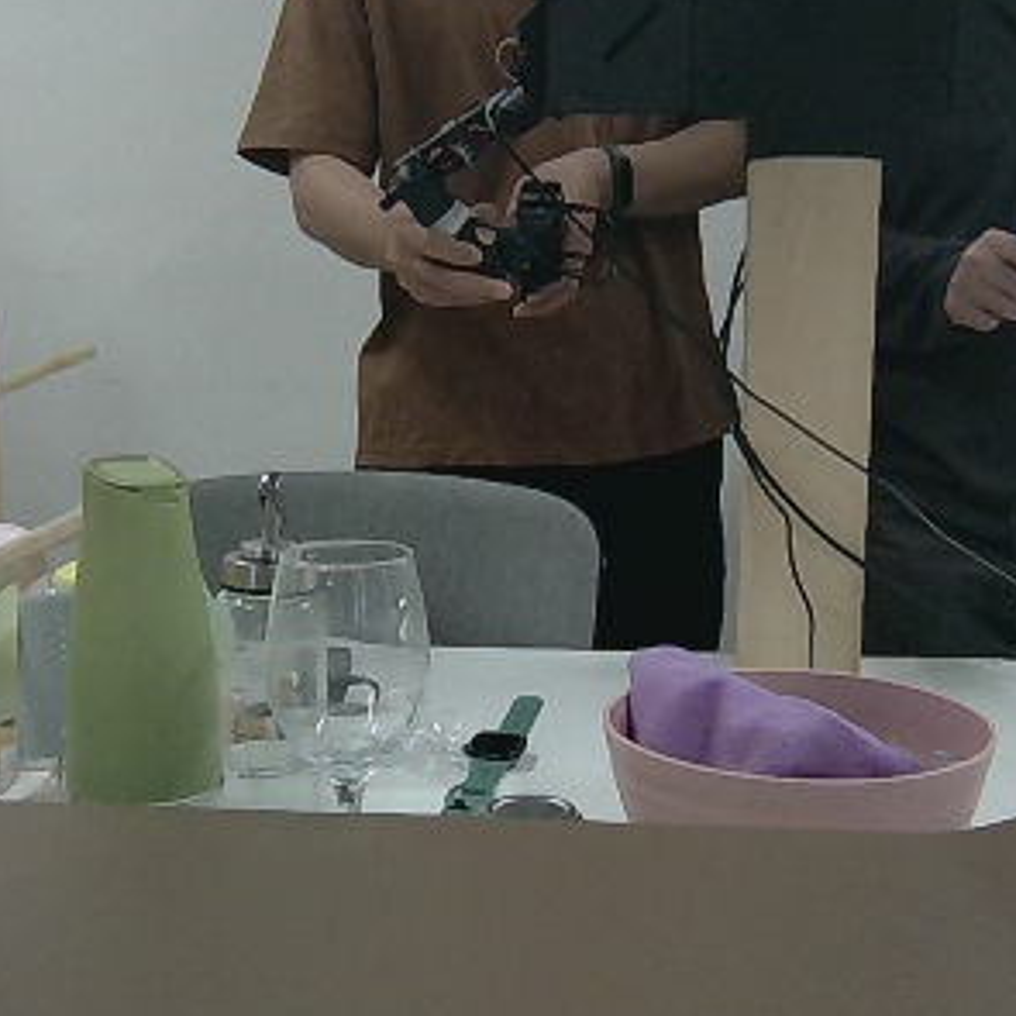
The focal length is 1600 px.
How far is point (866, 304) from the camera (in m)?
1.191
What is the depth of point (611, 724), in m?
0.804
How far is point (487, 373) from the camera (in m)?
1.587
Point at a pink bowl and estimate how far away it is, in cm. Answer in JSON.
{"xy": [666, 790], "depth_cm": 75.0}
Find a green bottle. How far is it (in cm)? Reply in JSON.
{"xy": [139, 659], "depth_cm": 70.6}
